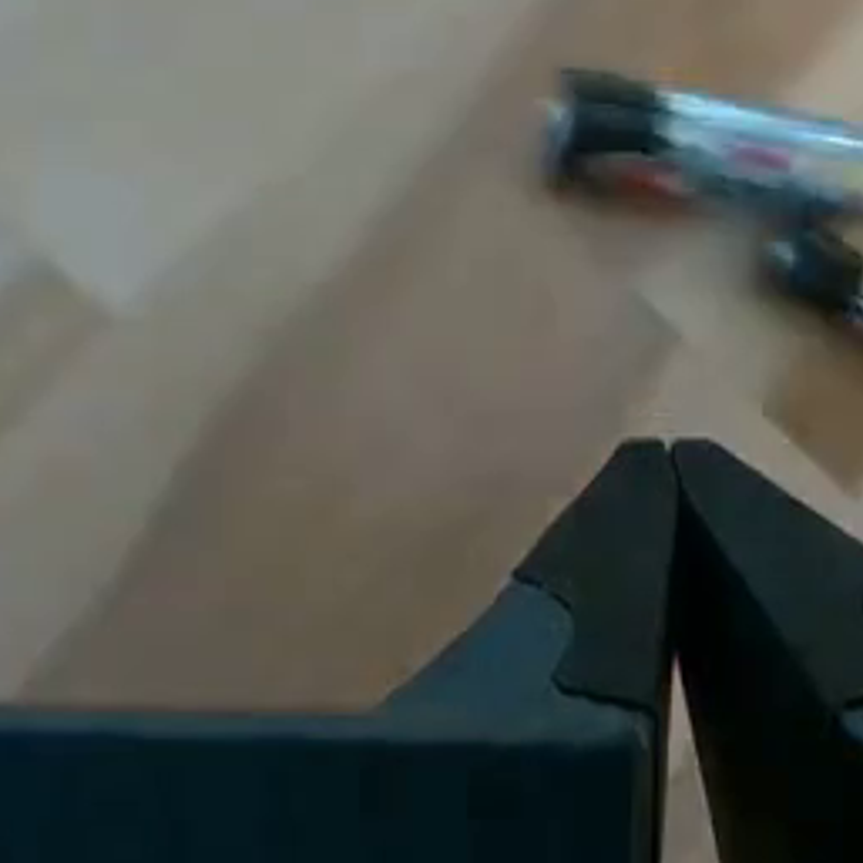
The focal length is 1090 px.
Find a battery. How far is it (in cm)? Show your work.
Pixel: (646, 139)
Opposite edges: (715, 198), (734, 103)
Size in pixels = √((734 - 715)² + (198 - 103)²) = 97 px
Real size ≈ 1.4 cm
Depth = focal length × real size / size in pixels = 1090 × 1.4 / 97 = 15.7 cm
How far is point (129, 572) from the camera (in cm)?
12.3
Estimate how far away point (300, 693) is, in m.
0.127
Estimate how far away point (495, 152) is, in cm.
14.6
